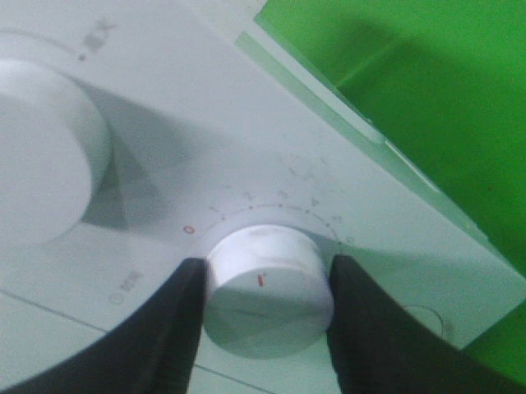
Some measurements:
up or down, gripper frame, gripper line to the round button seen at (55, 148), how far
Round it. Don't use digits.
Up: five centimetres.
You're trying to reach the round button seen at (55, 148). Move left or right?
Left.
